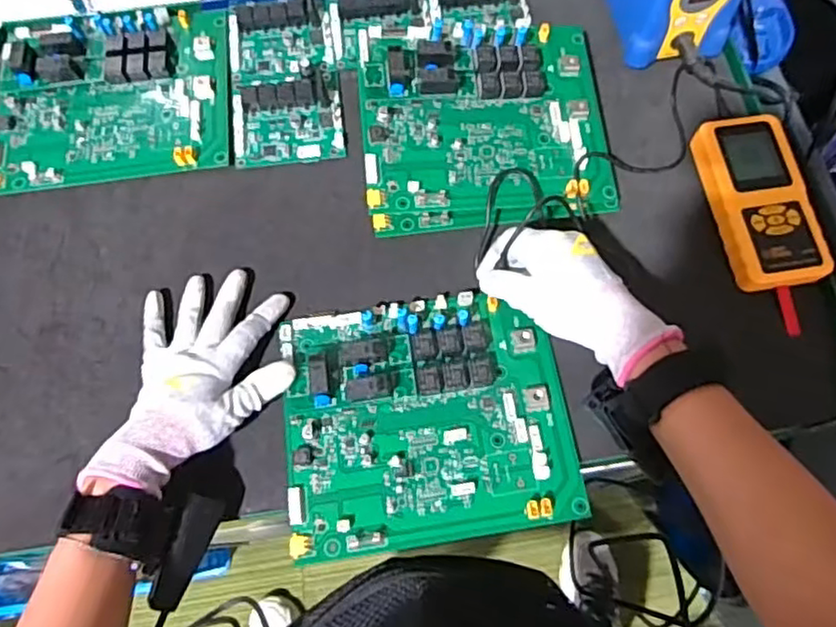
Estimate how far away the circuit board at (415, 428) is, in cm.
45.9
